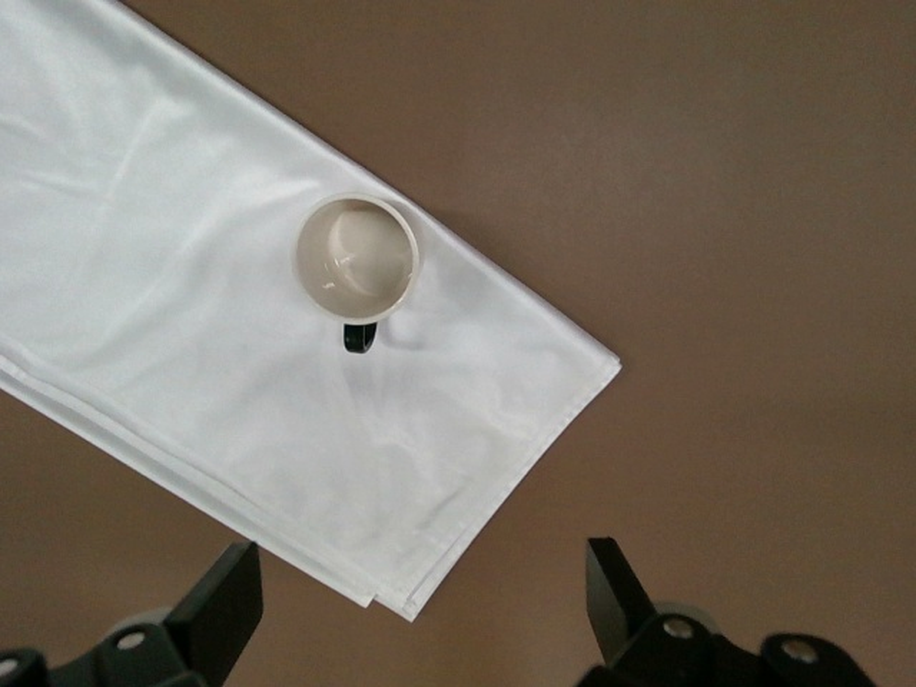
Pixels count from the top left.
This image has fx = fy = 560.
Prompt: What planar nudge makes the fingers point straight at the cloth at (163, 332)?
Response: left by 0.260 m and up by 0.032 m

Prompt: Depth reading at the cloth?
Response: 0.508 m

Prompt: In the image from the wrist camera, what shift lines the gripper up on the cup?
Response: left by 0.076 m and up by 0.106 m

Prompt: How far does the hand have to reach forward to get level with the cup?
Response: 0.335 m

